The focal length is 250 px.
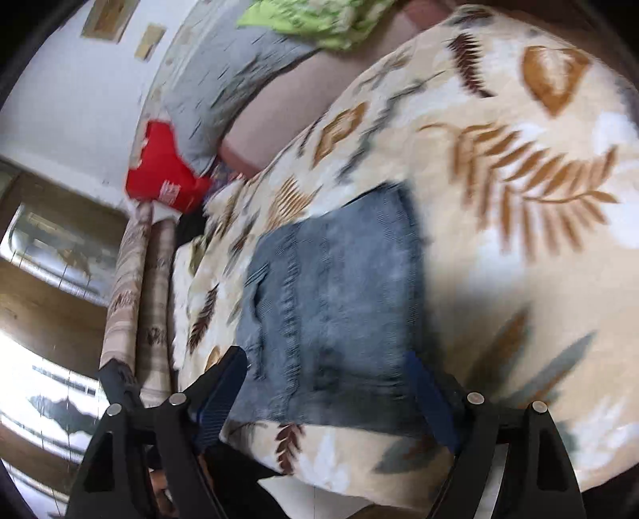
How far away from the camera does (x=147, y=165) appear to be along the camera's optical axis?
2.021ft

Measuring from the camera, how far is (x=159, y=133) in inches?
25.47

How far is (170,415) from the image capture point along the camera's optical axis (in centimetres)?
6.1

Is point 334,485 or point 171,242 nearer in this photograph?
point 334,485

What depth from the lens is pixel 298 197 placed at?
0.39 meters

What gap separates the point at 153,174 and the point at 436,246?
2.934 ft

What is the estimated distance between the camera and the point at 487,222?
0.455ft

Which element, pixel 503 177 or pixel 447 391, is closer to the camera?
pixel 447 391

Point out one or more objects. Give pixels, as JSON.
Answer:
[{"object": "pants", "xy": [335, 311]}]

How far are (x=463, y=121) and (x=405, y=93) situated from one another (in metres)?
0.15

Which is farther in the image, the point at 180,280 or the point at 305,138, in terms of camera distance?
the point at 180,280

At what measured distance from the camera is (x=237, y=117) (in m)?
0.58

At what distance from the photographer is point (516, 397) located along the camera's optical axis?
91 mm

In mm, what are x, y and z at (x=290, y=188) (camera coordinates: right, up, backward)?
(-60, 169, -425)

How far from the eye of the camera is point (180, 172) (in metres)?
0.70

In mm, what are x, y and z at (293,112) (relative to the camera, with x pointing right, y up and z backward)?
(-81, 449, -543)

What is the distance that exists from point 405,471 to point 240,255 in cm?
47.3

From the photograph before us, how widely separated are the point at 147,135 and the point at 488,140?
1044 mm
